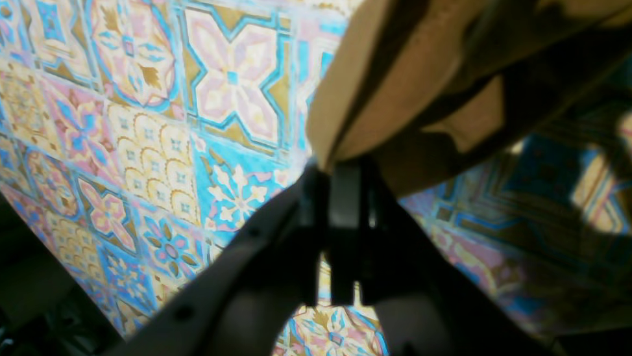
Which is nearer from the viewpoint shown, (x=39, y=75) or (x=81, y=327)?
(x=39, y=75)

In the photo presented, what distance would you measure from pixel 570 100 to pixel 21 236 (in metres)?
2.602

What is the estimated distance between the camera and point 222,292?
0.067 meters

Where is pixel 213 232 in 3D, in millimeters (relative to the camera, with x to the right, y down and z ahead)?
(-86, 47, 303)

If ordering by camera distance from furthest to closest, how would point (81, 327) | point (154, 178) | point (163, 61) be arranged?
point (81, 327), point (154, 178), point (163, 61)

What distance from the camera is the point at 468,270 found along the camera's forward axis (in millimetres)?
192

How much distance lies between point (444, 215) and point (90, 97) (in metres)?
0.300

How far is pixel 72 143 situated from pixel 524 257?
0.397m

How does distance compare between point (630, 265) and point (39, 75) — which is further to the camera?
point (39, 75)

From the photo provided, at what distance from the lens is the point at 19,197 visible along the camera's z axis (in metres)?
0.487

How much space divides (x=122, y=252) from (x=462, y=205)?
1.219ft

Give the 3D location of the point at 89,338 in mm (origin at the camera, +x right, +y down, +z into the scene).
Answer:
(-1745, 1248, 2768)

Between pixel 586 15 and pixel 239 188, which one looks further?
pixel 239 188

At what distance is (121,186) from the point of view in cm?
34.6

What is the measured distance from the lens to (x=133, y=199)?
0.346m

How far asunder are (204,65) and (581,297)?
0.832 ft

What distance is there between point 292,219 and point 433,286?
0.038 meters

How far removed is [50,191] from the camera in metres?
0.430

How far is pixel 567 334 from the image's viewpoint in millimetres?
181

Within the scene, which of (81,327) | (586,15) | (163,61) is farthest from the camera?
(81,327)

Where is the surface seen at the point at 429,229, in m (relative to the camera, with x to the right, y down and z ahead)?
(0.065, 0.029, 0.196)

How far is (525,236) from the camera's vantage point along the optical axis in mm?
169

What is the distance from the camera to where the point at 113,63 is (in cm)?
28.0
